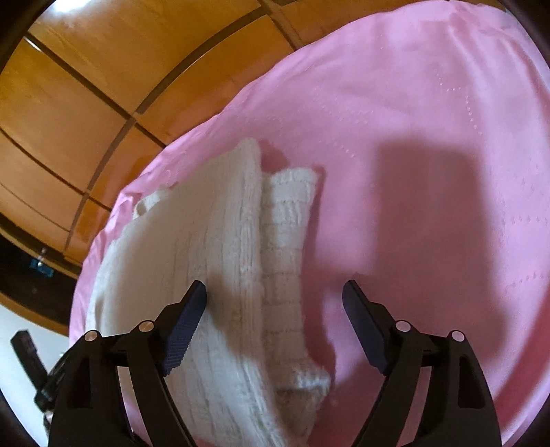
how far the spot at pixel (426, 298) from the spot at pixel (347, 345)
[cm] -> 5.2 centimetres
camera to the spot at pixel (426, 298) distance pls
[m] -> 0.091 metres
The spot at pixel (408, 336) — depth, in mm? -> 65 millimetres
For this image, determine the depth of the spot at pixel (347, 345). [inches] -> 4.2 inches
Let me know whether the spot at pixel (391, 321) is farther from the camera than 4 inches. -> no
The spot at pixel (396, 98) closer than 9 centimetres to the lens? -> no
